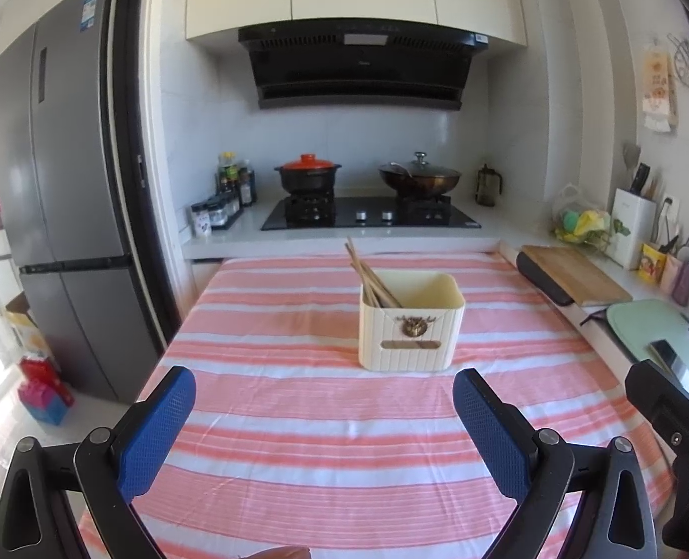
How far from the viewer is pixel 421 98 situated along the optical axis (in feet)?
3.732

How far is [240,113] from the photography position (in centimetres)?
120.5

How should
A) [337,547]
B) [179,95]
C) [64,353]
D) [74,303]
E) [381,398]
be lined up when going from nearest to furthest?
[337,547] → [381,398] → [179,95] → [74,303] → [64,353]

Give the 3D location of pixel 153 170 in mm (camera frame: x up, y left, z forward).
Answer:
(308, 527, 704)

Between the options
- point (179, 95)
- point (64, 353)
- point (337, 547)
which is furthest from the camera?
point (64, 353)

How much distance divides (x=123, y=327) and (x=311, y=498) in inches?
40.71

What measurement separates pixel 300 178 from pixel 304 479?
37.42 inches

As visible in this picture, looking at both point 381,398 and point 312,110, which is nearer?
point 381,398

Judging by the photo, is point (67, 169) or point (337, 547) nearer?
point (337, 547)

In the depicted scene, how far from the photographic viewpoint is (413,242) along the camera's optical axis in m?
0.907

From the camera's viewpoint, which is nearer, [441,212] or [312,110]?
[441,212]

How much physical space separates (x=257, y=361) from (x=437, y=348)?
30.2 cm

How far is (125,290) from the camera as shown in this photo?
0.876 m

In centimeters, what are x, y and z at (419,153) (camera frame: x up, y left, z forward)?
(47.6, -28.9, 108.4)

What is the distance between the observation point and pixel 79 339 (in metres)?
0.984

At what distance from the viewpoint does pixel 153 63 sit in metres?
0.575

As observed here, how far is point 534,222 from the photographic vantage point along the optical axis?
100.9 centimetres

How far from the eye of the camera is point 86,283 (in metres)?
0.861

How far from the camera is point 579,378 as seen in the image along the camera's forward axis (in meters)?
0.429

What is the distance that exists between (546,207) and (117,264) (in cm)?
154.1

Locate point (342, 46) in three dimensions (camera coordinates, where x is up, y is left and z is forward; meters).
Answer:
(0.881, -0.009, 0.925)

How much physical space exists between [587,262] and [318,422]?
851 millimetres

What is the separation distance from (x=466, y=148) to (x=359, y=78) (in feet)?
2.008
